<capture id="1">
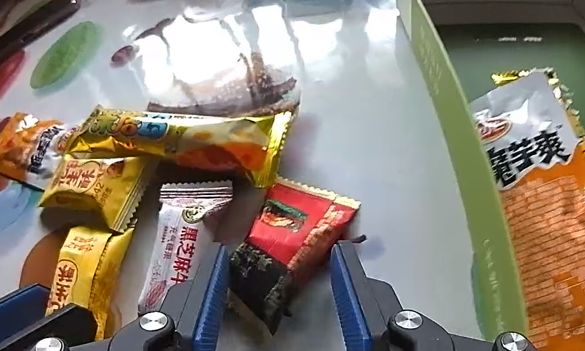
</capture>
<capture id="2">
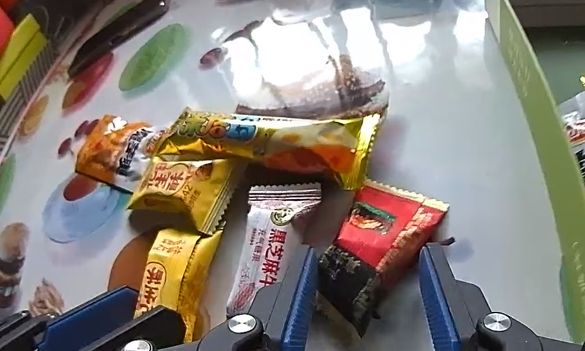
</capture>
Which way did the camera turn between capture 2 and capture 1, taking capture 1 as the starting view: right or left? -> left
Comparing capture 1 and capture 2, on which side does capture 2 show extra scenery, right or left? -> left
